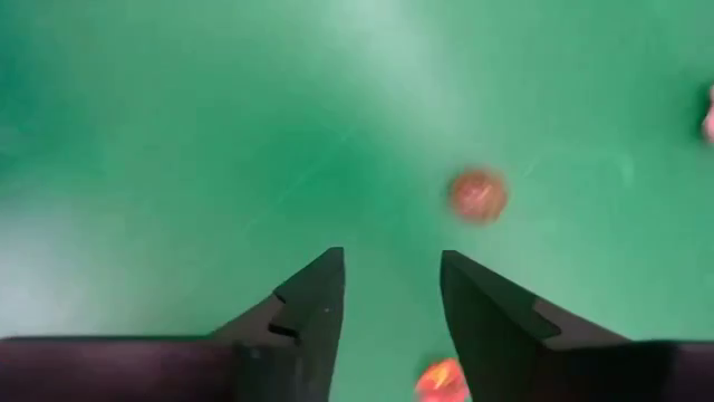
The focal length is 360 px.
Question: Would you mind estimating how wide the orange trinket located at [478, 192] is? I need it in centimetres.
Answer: 2.8 centimetres

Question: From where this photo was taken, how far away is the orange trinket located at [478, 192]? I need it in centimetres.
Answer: 16.9 centimetres

